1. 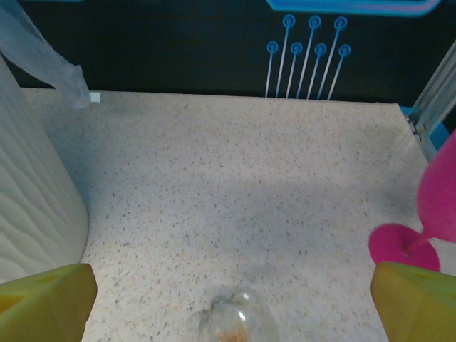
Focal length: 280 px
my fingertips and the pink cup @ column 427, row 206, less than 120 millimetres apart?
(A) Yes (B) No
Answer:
(B)
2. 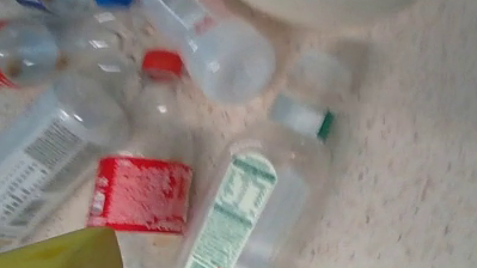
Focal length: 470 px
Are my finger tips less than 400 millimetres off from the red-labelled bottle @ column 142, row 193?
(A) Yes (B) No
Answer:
(A)
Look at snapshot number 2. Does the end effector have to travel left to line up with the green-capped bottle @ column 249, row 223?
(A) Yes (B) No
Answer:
(A)
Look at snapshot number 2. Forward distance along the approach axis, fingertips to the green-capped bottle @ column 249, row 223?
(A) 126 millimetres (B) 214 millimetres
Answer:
(A)
